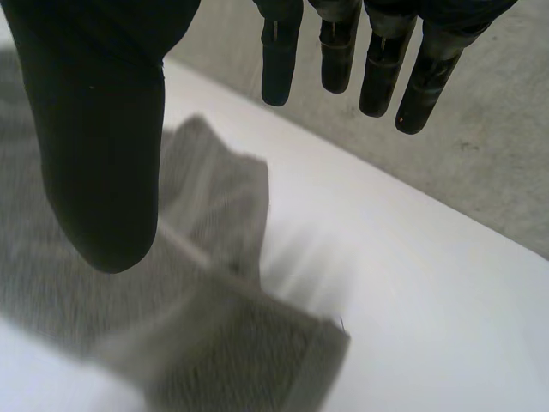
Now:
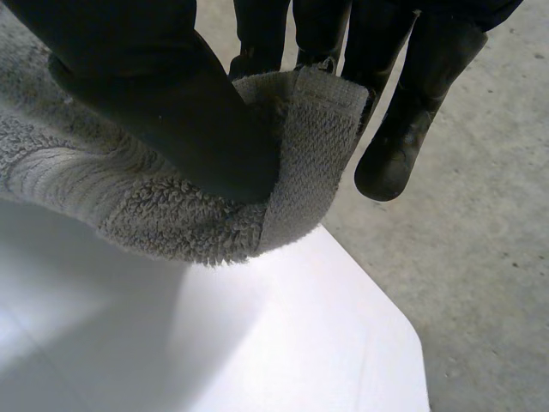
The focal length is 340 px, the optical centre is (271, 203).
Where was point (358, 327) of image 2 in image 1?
[496, 282]
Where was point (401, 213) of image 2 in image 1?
[496, 145]
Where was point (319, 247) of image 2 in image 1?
[419, 210]
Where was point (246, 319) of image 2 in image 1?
[390, 311]
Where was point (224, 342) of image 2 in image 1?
[381, 342]
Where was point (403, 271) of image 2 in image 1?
[518, 206]
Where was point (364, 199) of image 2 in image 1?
[449, 144]
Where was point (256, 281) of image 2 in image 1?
[380, 267]
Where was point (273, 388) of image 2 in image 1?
[448, 376]
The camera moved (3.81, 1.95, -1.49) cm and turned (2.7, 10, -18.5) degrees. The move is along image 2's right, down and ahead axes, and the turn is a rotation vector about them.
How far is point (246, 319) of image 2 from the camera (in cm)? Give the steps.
In image 1: (390, 311)
Lens distortion: small
Corrected for the turn = (390, 311) rotated by (-2.7, -10, 18.5) degrees = (288, 347)
Parallax in x = 288 - 246 = 42 px
Pixels from centre = 288 - 271 = 17 px
Depth = (focal length × move right - pixels from centre × move ahead) / parallax = (340 × 3.81 - 17 × (-1.49)) / 42 = (1295.4 - (-25.33)) / 42 = 1320.73 / 42 = 31.4 cm
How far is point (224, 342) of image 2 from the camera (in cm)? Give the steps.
In image 1: (381, 342)
Lens distortion: small
Corrected for the turn = (381, 342) rotated by (-2.7, -10, 18.5) degrees = (270, 375)
Parallax in x = 270 - 224 = 46 px
Pixels from centre = 270 - 271 = -1 px
Depth = (focal length × move right - pixels from centre × move ahead) / parallax = (340 × 3.81 - (-1) × (-1.49)) / 46 = (1295.4 - 1.49) / 46 = 1293.91 / 46 = 28.1 cm
